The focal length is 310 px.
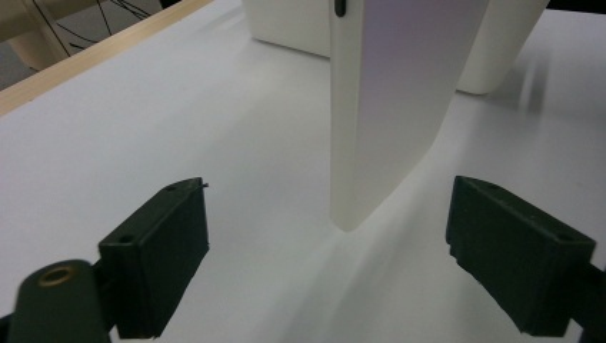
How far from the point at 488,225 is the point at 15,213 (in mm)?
276

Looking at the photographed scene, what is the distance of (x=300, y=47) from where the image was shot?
1.062 feet

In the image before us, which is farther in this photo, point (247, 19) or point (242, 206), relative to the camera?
point (247, 19)

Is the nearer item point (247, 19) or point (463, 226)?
point (463, 226)

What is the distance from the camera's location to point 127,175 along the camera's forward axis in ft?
0.75

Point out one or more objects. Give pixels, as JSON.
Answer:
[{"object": "panel", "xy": [390, 107]}]

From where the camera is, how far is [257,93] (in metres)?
0.29

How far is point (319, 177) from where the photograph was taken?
220 millimetres

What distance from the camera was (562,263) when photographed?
63mm

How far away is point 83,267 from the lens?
0.06 m

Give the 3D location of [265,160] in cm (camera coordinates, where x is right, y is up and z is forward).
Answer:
(-2.8, 0.8, 23.3)

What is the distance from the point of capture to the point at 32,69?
1669 mm

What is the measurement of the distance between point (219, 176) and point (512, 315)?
0.622 feet

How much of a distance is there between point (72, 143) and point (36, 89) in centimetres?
15.8

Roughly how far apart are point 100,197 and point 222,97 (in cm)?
13.2

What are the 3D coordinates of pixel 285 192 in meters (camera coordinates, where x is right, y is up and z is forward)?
(-0.012, -0.014, 0.213)

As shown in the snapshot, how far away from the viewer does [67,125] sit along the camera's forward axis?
0.891 ft

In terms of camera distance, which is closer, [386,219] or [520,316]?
[520,316]
